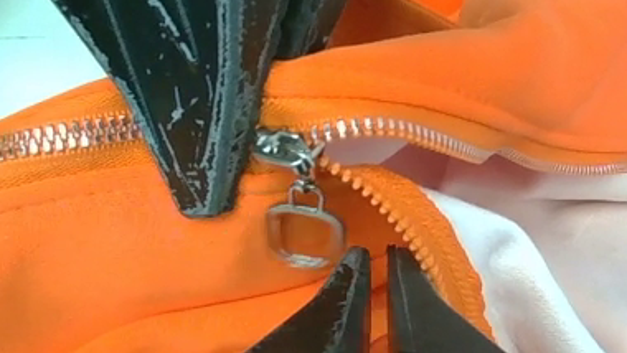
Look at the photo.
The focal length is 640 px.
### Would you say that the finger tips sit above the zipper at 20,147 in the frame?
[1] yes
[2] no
2

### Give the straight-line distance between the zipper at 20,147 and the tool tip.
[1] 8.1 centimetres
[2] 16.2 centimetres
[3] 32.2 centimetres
1

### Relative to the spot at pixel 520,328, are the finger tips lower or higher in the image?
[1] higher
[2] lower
1

